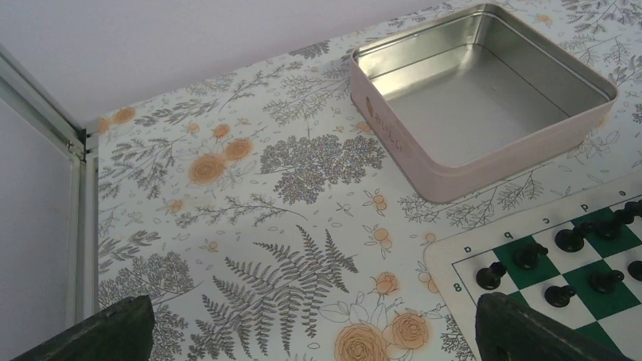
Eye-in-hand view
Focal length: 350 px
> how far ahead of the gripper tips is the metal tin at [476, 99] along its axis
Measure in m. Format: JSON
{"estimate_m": 0.319}
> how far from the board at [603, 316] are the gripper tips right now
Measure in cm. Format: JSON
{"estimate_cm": 27.3}
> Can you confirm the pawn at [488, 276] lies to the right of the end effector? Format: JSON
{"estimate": true}
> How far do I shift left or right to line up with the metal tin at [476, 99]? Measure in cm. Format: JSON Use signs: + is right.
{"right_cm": 18.4}
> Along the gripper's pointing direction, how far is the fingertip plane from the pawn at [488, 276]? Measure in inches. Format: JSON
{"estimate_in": 5.6}
